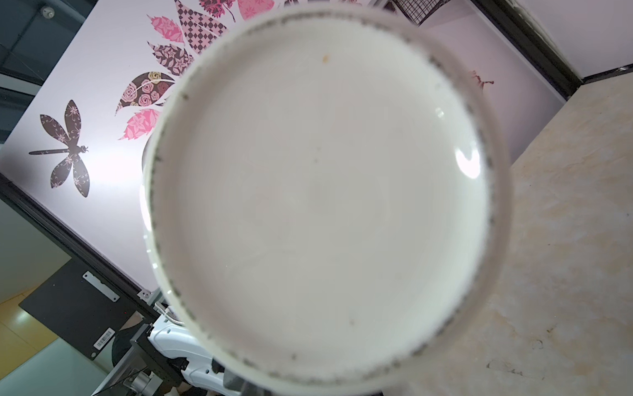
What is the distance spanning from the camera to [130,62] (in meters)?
0.621

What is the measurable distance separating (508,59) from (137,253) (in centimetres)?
99.6

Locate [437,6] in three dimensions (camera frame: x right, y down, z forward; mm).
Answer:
(247, -370, 592)

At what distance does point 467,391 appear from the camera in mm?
396

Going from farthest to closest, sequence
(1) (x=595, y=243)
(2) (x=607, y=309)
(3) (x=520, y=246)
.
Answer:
(3) (x=520, y=246) > (1) (x=595, y=243) > (2) (x=607, y=309)

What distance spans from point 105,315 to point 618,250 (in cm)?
105.1

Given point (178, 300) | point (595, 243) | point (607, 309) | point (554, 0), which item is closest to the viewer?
point (178, 300)

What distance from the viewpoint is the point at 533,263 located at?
1.466ft

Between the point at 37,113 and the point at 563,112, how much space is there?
1181 millimetres

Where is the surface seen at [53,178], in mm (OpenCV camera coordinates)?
(-642, -44, 634)

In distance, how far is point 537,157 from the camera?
0.598m

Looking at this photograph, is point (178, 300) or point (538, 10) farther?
point (538, 10)

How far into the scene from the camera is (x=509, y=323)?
413mm

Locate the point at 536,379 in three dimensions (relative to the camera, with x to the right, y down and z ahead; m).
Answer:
(0.256, 0.198, 0.346)

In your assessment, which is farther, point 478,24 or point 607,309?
point 478,24

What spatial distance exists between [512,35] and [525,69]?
8.2 centimetres

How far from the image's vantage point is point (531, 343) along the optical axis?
374 mm

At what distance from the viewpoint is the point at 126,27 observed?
612 millimetres

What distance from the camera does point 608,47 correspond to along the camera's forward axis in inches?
22.97

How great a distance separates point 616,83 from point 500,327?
1.609 ft

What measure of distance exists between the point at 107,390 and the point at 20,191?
0.510 meters

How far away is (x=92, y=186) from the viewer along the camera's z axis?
2.110 feet

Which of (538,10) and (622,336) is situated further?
(538,10)
